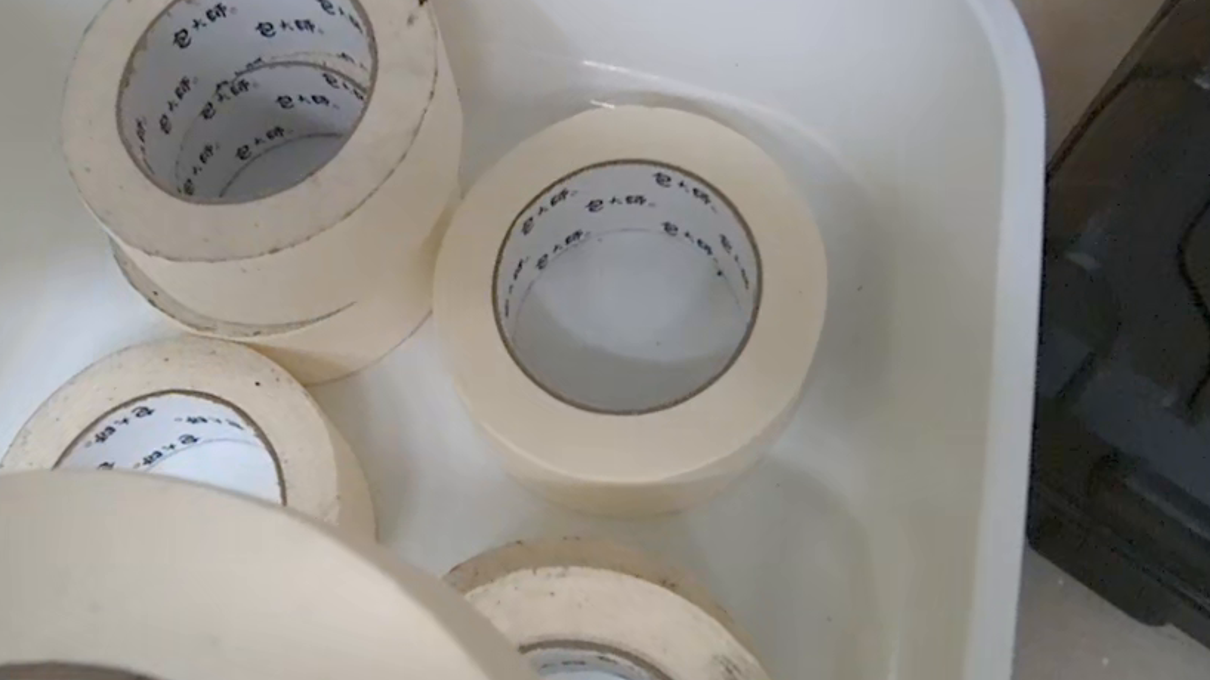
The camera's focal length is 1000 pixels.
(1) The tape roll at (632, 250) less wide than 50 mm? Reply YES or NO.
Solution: NO
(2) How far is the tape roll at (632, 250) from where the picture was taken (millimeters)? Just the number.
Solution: 342
